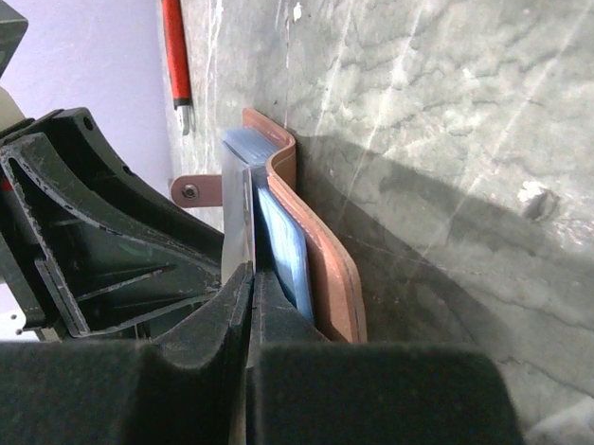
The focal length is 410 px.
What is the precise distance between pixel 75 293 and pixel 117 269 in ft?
0.072

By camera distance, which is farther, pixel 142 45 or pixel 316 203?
pixel 142 45

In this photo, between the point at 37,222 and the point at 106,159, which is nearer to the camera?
the point at 37,222

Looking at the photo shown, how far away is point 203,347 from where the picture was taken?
0.073m

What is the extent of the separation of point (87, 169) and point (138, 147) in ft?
1.544

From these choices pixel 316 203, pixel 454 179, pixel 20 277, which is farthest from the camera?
pixel 20 277

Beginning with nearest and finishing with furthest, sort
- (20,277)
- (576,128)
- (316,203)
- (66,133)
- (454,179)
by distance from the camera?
(576,128), (454,179), (316,203), (20,277), (66,133)

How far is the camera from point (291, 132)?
0.553 feet

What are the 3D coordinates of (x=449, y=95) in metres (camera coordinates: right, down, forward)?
(0.031, -0.026, 0.087)

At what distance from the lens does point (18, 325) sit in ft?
1.285

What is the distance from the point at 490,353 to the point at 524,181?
0.120ft

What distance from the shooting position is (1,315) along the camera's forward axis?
398 mm

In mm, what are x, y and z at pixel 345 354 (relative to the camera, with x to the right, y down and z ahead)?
(4, 11, 33)

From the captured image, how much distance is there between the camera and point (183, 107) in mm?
381

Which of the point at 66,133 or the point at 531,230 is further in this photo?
the point at 66,133

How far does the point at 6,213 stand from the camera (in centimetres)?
17.2

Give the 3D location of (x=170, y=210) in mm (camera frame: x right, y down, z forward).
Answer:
(-70, -6, 221)

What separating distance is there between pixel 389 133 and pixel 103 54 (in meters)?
0.599

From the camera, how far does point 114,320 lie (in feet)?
0.674

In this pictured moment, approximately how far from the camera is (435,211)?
0.315ft

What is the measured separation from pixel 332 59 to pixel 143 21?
1.833 ft

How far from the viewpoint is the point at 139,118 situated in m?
0.629
